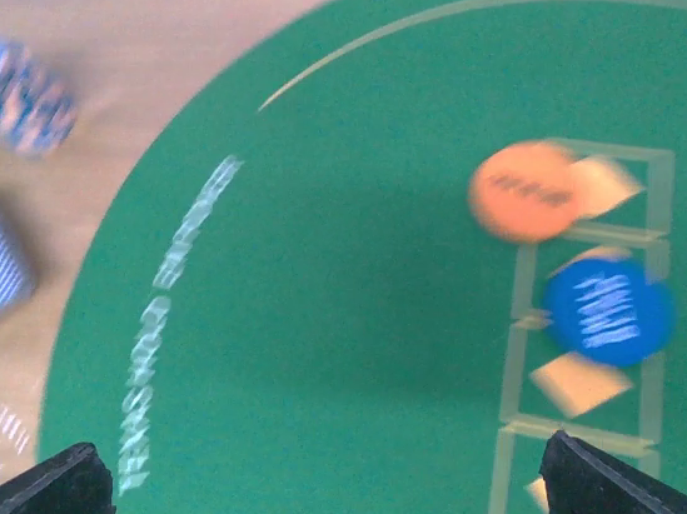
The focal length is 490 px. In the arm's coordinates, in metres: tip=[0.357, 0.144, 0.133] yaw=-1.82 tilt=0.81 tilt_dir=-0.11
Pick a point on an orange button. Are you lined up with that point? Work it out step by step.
Orange button: at (524, 198)
Going straight down, the gripper lands at: (368, 471)
Offset right in the picture ≈ 0.078 m
Offset up in the picture ≈ 0.119 m
Picture right, in the arm's axes = (cos(yaw), sin(yaw)) = (cos(-1.82), sin(-1.82)) = (-0.247, -0.969)
Picture up, in the arm's axes = (-sin(yaw), cos(yaw)) = (0.969, -0.247)
Move = offset right × picture right + offset up × picture up = 0.078 × (-0.247, -0.969) + 0.119 × (0.969, -0.247) = (0.096, -0.105) m
Target = tip + move = (0.357, 0.144) + (0.096, -0.105) = (0.453, 0.039) m
Length of the move = √(0.096² + (-0.105)²) = 0.142 m
Lined up (within 0.02 m)? 0.142 ≥ 0.02, so no
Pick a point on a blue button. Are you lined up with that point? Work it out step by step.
Blue button: at (611, 314)
Going straight down, the gripper lands at: (368, 471)
Offset right in the picture ≈ 0.105 m
Offset up in the picture ≈ 0.061 m
Picture right, in the arm's axes = (cos(yaw), sin(yaw)) = (cos(-1.82), sin(-1.82)) = (-0.247, -0.969)
Picture up, in the arm's axes = (-sin(yaw), cos(yaw)) = (0.969, -0.247)
Move = offset right × picture right + offset up × picture up = 0.105 × (-0.247, -0.969) + 0.061 × (0.969, -0.247) = (0.033, -0.117) m
Target = tip + move = (0.357, 0.144) + (0.033, -0.117) = (0.390, 0.027) m
Length of the move = √(0.033² + (-0.117)²) = 0.122 m
Lined up (within 0.02 m)? 0.122 ≥ 0.02, so no
